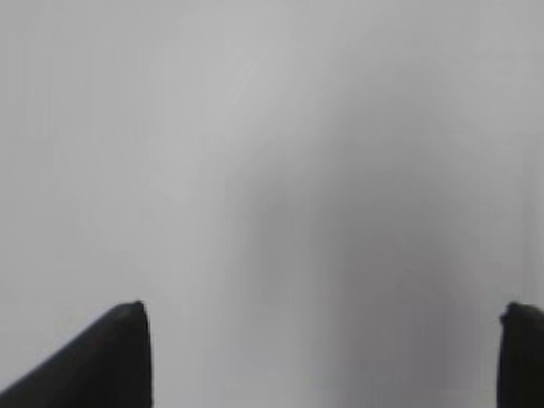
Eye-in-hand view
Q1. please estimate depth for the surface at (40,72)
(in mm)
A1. The depth is 281mm.

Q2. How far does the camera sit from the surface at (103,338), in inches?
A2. The surface at (103,338) sits about 4.1in away.

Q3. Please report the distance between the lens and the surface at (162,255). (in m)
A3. Roughly 0.288m.

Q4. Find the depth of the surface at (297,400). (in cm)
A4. I'd estimate 29.4cm.

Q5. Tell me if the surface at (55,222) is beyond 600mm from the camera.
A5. nope

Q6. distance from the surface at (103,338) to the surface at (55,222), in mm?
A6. Just about 198mm.

